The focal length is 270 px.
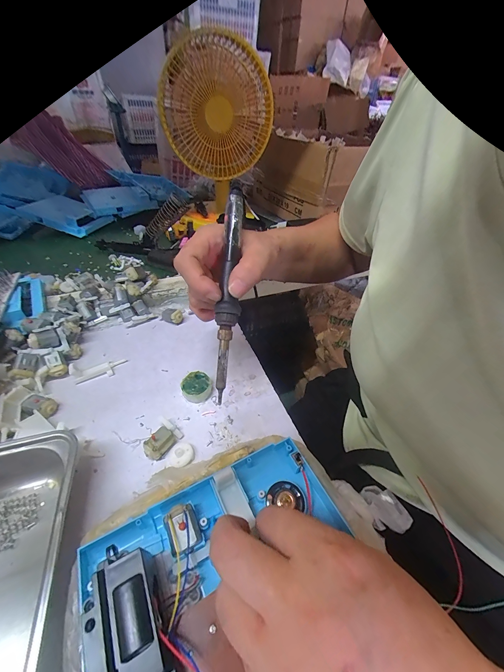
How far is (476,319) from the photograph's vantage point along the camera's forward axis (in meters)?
0.167

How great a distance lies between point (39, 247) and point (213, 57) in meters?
0.529

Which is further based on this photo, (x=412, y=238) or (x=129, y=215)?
(x=129, y=215)

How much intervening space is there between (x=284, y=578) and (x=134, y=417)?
217mm

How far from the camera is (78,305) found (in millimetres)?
373

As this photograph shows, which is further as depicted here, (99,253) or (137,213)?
(137,213)

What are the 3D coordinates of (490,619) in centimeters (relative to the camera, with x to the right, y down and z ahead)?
(20.6, 24.6, 23.1)

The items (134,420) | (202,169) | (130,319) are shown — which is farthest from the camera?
(202,169)

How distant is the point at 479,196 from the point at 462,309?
0.070 meters

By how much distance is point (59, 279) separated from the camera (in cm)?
44.1

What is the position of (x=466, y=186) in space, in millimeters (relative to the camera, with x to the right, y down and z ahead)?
(139, -97, 173)

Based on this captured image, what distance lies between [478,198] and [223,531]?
0.243m

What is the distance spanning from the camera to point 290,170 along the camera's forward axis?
62.3 cm

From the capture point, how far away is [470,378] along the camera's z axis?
168 mm

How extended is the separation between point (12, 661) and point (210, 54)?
778 mm

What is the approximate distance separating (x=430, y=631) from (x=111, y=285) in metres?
0.449

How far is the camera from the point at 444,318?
0.182 metres

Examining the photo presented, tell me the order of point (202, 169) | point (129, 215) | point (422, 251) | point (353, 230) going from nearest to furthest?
point (422, 251)
point (353, 230)
point (202, 169)
point (129, 215)

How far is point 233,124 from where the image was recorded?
1.761 ft

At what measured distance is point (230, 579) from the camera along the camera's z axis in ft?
0.399

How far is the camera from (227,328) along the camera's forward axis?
22.4 cm

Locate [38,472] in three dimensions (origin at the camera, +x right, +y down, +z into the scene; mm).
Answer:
(-184, 117, 229)
